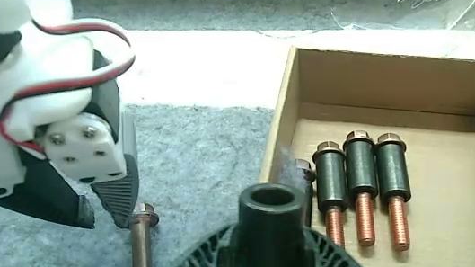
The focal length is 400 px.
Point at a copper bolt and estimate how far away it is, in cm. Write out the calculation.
Position in the image: (399, 222)
Opposite edges: (394, 196), (403, 250)
Size in pixels = √((403 − 394)² + (250 − 196)²) = 55 px
Real size ≈ 3.2 cm
Depth = focal length × real size / size in pixels = 400 × 3.2 / 55 = 23.3 cm
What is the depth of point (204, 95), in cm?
30.9
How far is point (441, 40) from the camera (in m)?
0.348
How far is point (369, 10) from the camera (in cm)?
37.6
